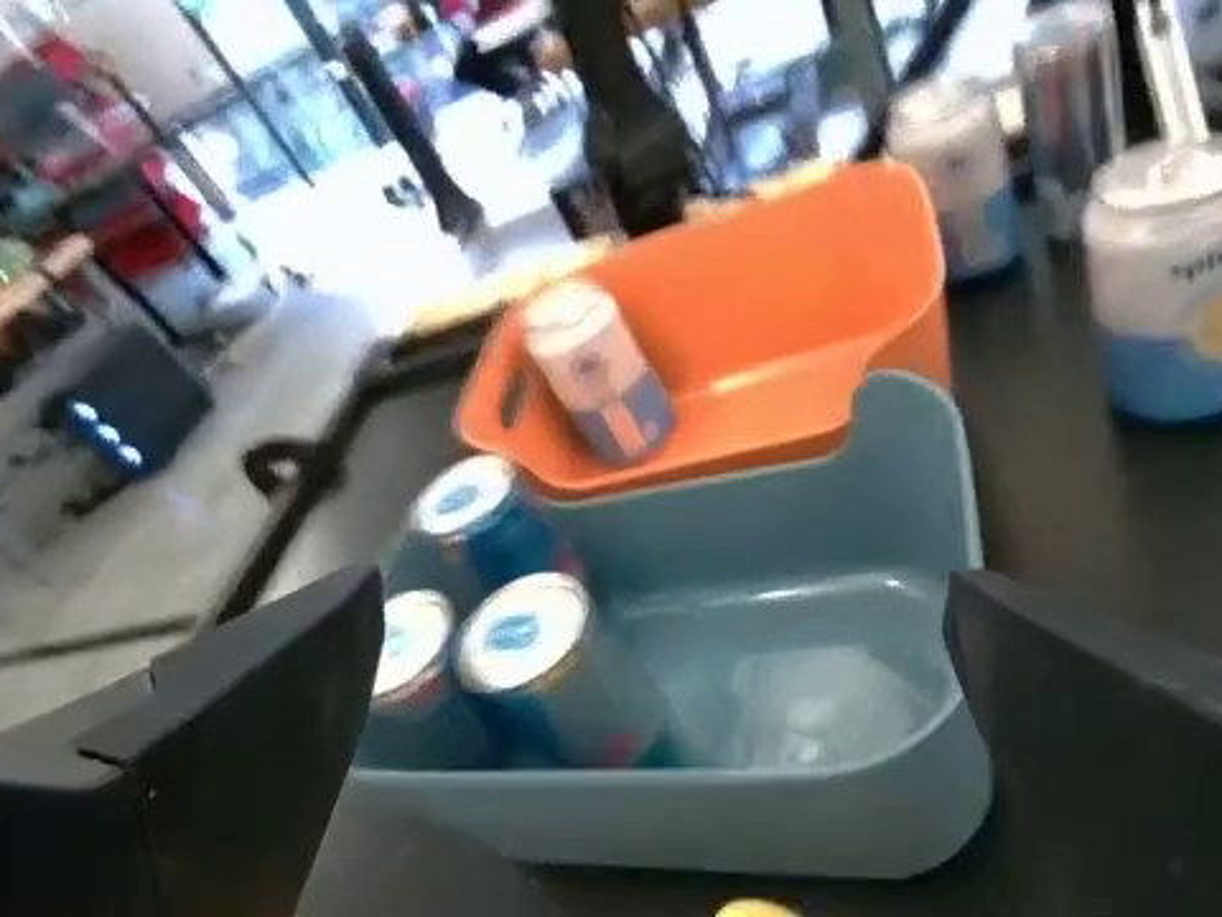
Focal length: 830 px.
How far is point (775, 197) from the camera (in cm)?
51.9
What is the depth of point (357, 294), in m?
4.111
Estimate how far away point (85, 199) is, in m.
4.088
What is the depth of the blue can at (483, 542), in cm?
39.9
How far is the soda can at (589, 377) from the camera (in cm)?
54.7
